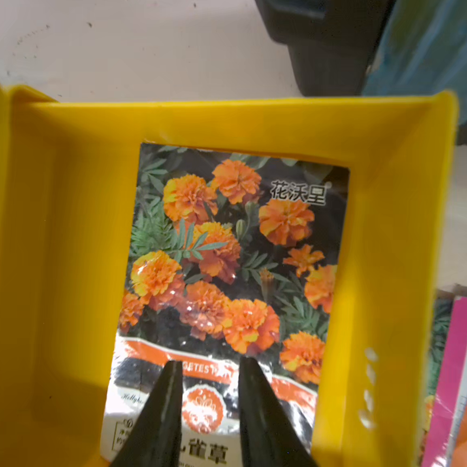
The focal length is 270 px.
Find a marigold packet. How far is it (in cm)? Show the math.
Position in the image: (239, 219)
Edge pixels: (122, 298), (327, 327)
Span in the image = sqrt((327 - 122)^2 + (327 - 298)^2) = 207 px
Physical span ≈ 10.8 cm
Distance = focal length * physical span / span in the image = 270 * 10.8 / 207 = 14.1 cm
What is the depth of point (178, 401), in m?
0.084
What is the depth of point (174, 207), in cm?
14.6
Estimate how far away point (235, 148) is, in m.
0.138
